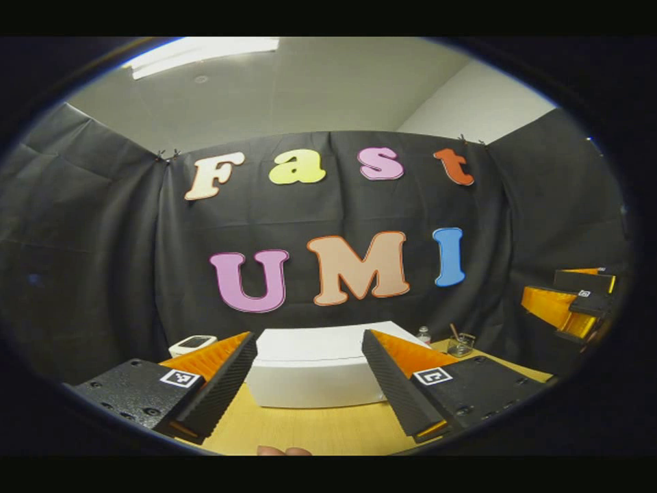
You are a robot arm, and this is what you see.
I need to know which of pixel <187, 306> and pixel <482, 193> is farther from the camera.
Pixel <482, 193>.
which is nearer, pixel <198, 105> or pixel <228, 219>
Pixel <228, 219>.
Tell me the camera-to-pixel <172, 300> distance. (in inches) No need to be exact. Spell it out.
Twenty-four inches.
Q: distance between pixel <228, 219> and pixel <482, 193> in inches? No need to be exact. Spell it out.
Thirty-eight inches.
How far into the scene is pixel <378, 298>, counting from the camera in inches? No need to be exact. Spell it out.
Twenty-six inches.
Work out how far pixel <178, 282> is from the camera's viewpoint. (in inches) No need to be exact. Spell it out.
Twenty-four inches.
